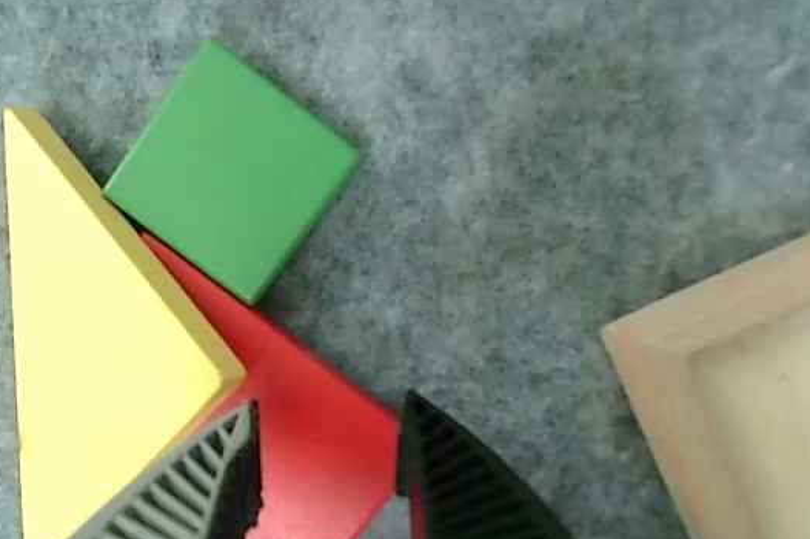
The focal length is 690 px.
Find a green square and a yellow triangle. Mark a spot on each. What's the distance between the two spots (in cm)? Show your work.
Green square: at (234, 168), depth ≈ 12.8 cm
Yellow triangle: at (96, 344), depth ≈ 12.8 cm
Difference across the image ≈ 4.1 cm
Depth difference = 12.8 − 12.8 = 0.0 cm
Distance = √(difference across the image² + depth difference²) = √(4.1² + 0.0²) = 4.1 cm
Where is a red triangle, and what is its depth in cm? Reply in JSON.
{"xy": [305, 476], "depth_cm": 13.3}
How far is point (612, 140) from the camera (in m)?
0.129
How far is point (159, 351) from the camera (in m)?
0.123
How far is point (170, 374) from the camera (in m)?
0.123
